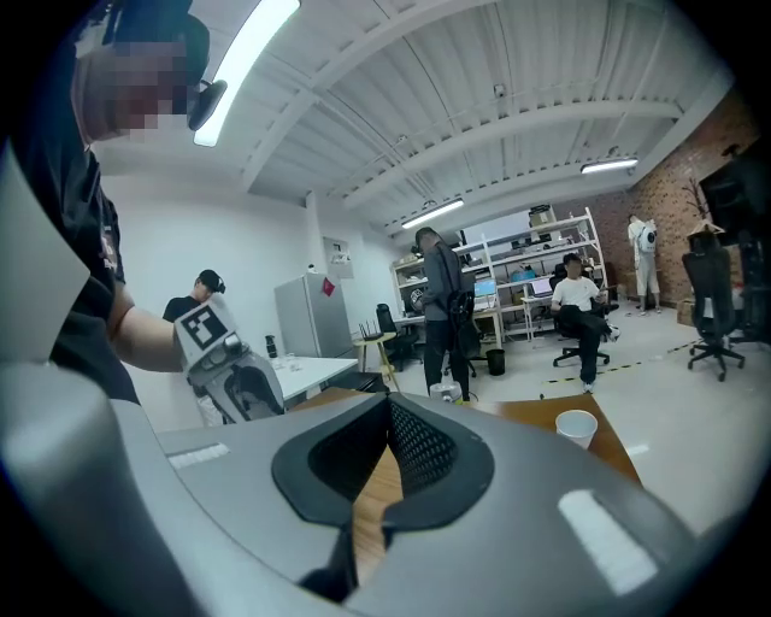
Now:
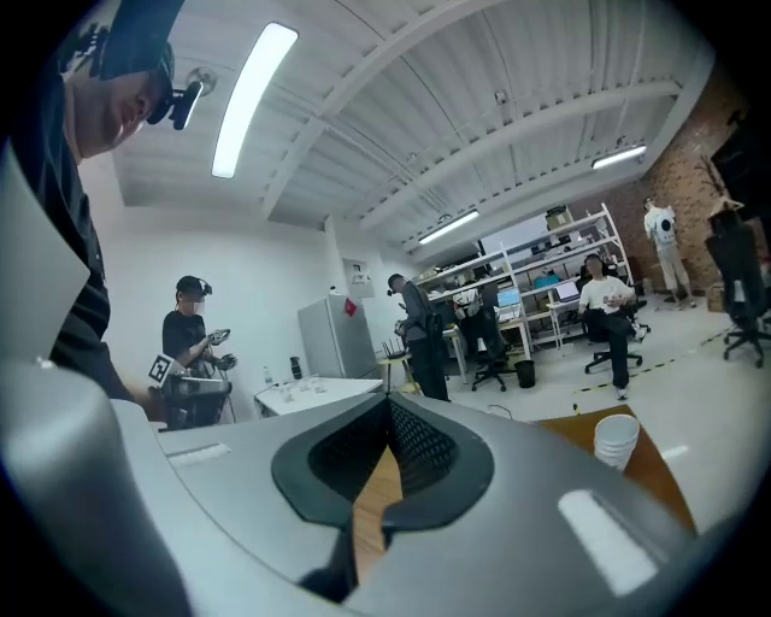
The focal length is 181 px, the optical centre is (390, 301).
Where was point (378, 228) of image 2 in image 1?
[362, 208]
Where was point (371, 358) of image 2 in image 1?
[347, 339]
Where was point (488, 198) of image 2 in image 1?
[474, 189]
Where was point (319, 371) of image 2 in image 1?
[295, 350]
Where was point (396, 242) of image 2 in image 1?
[379, 225]
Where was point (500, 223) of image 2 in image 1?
[484, 215]
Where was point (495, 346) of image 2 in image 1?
[469, 334]
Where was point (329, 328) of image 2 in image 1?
[306, 306]
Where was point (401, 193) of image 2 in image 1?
[388, 175]
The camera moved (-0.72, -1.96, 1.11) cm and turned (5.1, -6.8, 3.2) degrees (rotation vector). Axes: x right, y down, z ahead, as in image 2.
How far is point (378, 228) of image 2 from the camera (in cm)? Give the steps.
Match in image 1: (362, 208)
Lens distortion: small
Without the rotation = (362, 208) rotated by (-5.1, 6.8, -3.2) degrees = (380, 230)
Parallax in x = 380 − 378 = 2 px, too small to triangulate
Estimated depth ≈ 329.6 cm
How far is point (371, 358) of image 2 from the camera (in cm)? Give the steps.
Match in image 1: (347, 339)
Lens distortion: small
Without the rotation = (347, 339) rotated by (-5.1, 6.8, -3.2) degrees = (371, 357)
Parallax in y = 357 − 358 = -1 px, too small to triangulate
Estimated depth ≈ 187.2 cm
